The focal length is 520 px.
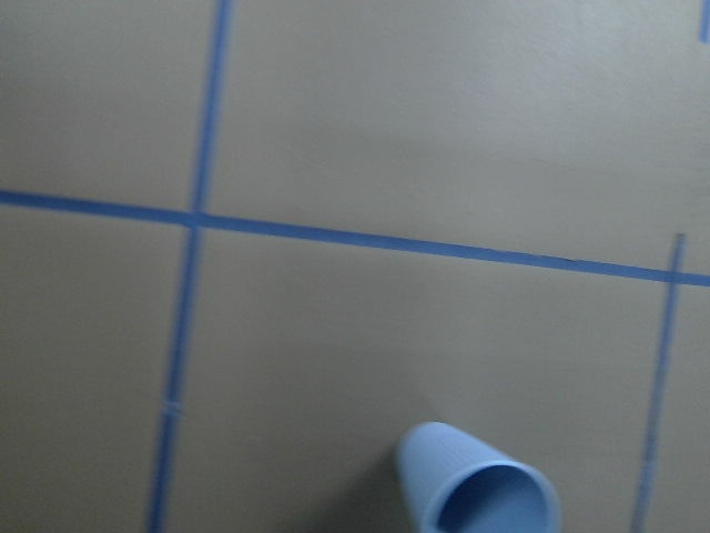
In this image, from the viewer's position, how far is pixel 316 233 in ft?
1.267

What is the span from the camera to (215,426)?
1.227 ft

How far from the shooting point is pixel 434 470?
1.078 ft

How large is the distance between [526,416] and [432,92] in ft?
0.890

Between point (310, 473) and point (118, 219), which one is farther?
point (310, 473)

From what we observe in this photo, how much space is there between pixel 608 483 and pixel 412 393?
0.195 m

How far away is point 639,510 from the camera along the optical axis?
0.445 metres

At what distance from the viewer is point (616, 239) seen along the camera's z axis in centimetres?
43.5

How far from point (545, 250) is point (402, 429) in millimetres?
185

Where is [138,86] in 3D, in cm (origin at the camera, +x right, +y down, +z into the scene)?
(-15.2, -12.8, 36.0)

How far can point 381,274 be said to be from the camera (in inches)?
15.61

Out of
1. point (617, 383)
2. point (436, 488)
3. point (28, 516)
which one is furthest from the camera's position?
point (617, 383)

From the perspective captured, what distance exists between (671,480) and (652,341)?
12.5cm

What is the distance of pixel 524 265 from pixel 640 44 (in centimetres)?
21.7

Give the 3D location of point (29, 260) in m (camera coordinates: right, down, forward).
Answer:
(-0.221, -0.006, 0.348)

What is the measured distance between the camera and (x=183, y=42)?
0.366m

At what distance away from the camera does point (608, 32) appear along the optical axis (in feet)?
1.415

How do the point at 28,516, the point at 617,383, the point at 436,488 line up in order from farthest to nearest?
the point at 617,383, the point at 28,516, the point at 436,488

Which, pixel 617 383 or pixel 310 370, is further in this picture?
pixel 617 383

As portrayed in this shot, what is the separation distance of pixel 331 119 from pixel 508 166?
147mm

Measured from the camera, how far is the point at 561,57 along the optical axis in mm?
424

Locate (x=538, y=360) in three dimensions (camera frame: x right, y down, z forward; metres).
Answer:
(0.150, 0.074, 0.423)

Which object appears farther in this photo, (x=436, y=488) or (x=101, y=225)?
(x=101, y=225)
